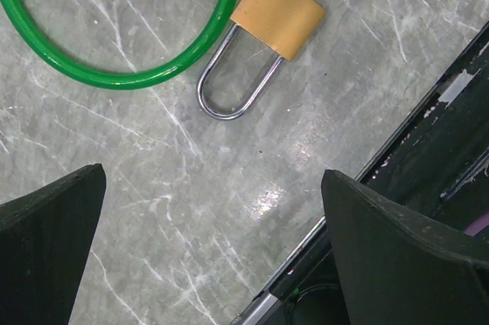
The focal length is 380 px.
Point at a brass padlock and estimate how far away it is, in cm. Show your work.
Location: (276, 13)
Edges: (228, 33), (278, 69)
Apparent span = sqrt((278 - 228)^2 + (69 - 33)^2) = 62 px
Physical span: about 4.7 cm
Depth = focal length * physical span / apparent span = 380 * 4.7 / 62 = 28.8 cm
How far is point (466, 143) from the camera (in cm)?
30.6
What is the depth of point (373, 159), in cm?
31.3
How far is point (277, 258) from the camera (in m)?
0.337
